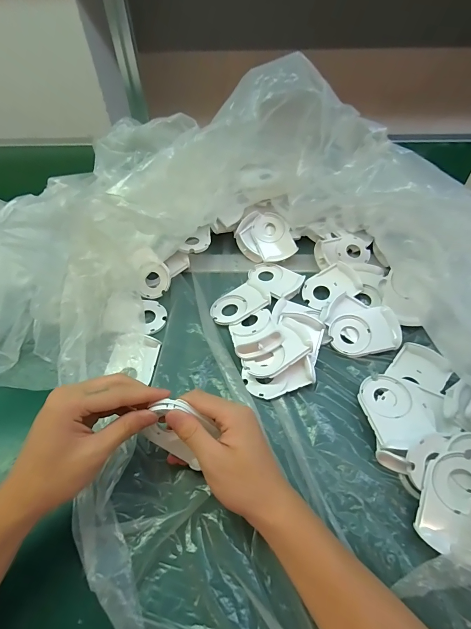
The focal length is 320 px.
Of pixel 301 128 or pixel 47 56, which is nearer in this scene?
pixel 301 128

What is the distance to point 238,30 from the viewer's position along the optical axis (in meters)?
1.695

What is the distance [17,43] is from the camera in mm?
1382

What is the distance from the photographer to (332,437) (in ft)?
1.117

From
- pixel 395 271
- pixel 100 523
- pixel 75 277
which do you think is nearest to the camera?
pixel 100 523

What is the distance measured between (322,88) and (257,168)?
6.96 inches

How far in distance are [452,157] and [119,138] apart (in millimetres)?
831

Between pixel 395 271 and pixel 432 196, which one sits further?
pixel 395 271

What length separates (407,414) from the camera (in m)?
0.334

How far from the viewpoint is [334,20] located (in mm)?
1728

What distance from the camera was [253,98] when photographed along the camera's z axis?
0.389 meters

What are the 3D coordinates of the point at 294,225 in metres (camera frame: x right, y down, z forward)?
(0.087, -0.131, 0.473)

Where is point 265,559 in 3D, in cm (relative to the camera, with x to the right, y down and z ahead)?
(2.6, 21.3, 27.9)

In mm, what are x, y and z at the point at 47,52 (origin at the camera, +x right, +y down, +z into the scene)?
(-855, -1188, 1459)

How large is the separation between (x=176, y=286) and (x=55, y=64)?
1.690m

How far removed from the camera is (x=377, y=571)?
26.6 centimetres

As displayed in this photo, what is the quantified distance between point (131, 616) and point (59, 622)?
0.215ft

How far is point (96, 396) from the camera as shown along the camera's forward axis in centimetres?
25.2

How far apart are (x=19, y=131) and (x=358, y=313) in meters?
1.850

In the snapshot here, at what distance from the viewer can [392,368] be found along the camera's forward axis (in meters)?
0.384

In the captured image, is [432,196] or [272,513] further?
[432,196]

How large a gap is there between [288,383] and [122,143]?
17.12 inches

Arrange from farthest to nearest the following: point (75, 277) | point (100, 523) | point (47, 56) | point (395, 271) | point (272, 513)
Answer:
point (47, 56)
point (395, 271)
point (75, 277)
point (100, 523)
point (272, 513)
